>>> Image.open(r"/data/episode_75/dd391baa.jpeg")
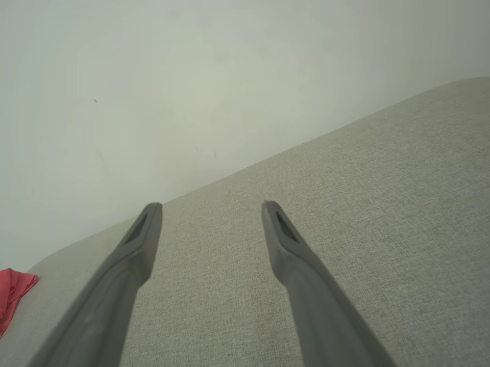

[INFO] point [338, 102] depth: 22.6 in.
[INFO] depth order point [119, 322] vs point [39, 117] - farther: Point [39, 117].
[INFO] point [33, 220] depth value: 27.9 in.
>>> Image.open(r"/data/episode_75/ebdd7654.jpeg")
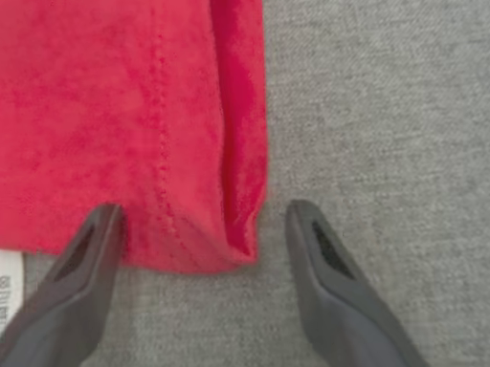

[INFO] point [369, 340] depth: 3.0 in.
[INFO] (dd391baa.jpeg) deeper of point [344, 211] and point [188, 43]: Point [188, 43].
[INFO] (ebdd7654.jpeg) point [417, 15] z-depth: 4.5 in.
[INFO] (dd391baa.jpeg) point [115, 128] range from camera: 23.3 in.
